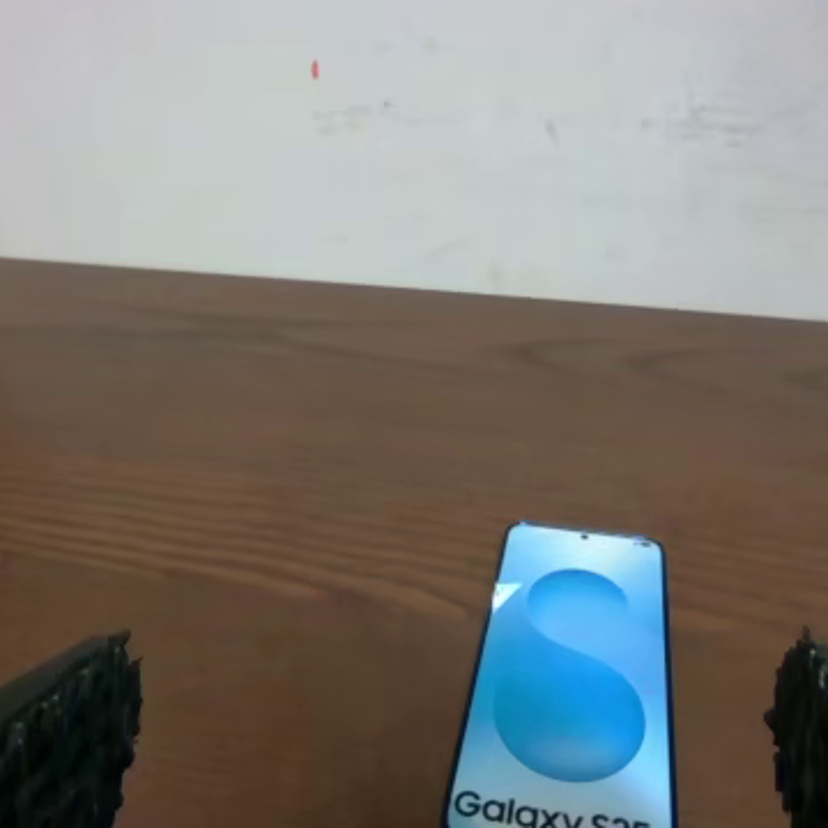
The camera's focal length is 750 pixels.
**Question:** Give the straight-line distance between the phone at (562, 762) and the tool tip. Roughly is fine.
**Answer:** 0.19 m

